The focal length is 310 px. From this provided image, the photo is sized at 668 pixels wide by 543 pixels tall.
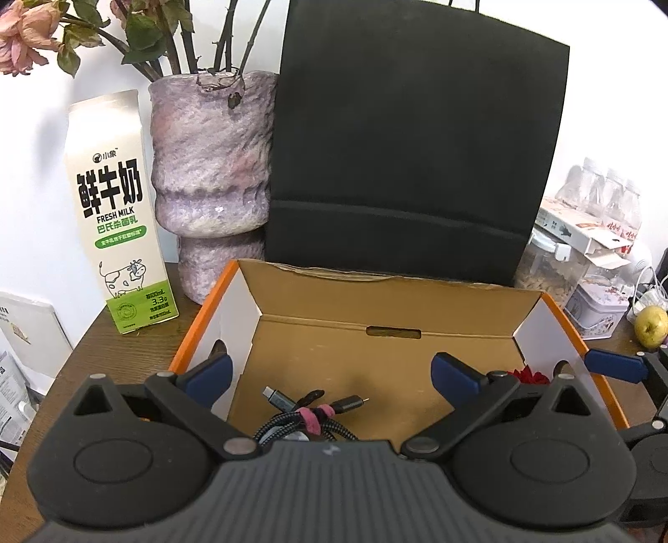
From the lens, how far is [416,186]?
25.4 centimetres

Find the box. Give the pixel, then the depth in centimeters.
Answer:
(555, 311), 26.0 centimeters

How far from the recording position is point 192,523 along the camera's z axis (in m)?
0.035

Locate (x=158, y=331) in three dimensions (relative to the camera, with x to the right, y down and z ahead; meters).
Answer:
(-0.181, 0.055, 0.287)

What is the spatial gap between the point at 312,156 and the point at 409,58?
0.384 ft

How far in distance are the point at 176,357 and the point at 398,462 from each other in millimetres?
167

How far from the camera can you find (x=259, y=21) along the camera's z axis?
0.245 m

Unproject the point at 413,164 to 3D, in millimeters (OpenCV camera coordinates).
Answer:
(68, -96, 244)

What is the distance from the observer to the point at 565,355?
0.231 metres

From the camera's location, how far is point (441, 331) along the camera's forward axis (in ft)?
1.043

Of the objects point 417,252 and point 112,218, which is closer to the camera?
point 112,218

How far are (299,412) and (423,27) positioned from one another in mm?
309

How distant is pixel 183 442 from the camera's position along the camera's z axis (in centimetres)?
5.6

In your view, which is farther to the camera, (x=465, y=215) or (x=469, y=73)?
(x=465, y=215)

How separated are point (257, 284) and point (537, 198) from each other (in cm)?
28.3

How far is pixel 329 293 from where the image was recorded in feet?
0.973

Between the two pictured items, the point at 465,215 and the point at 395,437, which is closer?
the point at 395,437

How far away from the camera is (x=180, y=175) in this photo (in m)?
0.230
